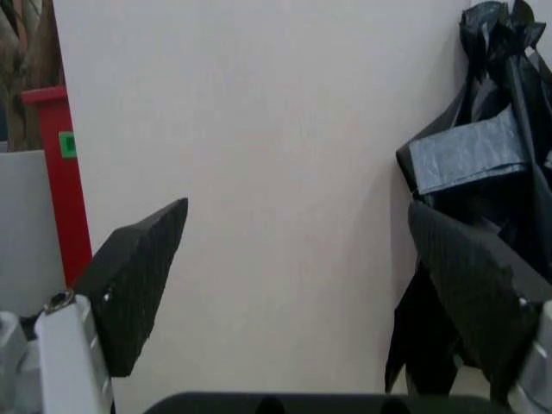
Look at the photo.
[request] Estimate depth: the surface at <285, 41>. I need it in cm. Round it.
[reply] 39 centimetres
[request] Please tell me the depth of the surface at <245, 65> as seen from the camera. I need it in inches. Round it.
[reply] 16 inches
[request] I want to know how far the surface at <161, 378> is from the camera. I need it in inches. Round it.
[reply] 19 inches
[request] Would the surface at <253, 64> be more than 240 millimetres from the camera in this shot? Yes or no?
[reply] Yes
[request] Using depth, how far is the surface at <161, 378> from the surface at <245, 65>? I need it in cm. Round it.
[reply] 42 centimetres
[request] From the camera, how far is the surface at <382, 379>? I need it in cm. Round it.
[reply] 49 centimetres
